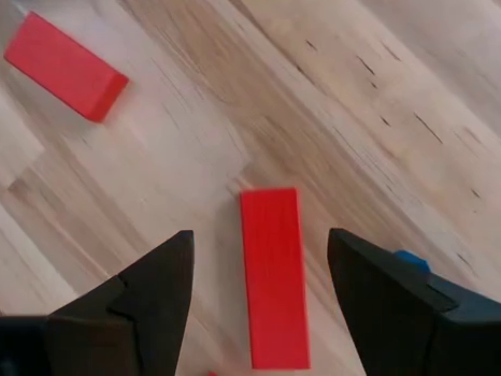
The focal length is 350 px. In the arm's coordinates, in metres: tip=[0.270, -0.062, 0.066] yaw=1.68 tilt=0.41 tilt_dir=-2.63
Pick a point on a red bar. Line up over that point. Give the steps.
Red bar: pixel (271, 273)
Spot straight below the gripper: (276, 224)
Gap right in the image ≈ -0.002 m
Gap up in the image ≈ -0.023 m
Image right, in the arm's axes = (cos(yaw), sin(yaw)) = (cos(1.68), sin(1.68)) = (-0.109, 0.994)
Image up, in the arm's axes = (-sin(yaw), cos(yaw)) = (-0.994, -0.109)
Move = gap right · image right + gap up · image up = -0.002 · (-0.109, 0.994) + (-0.023) · (-0.994, -0.109) = (0.023, 0.001) m
Goal = tip + move = (0.270, -0.062) + (0.023, 0.001) = (0.293, -0.061) m
Distance to move = √(0.023² + 0.001²) = 0.023 m
Lined up before the move (within 0.02 m)? 0.023 ≥ 0.02, so no
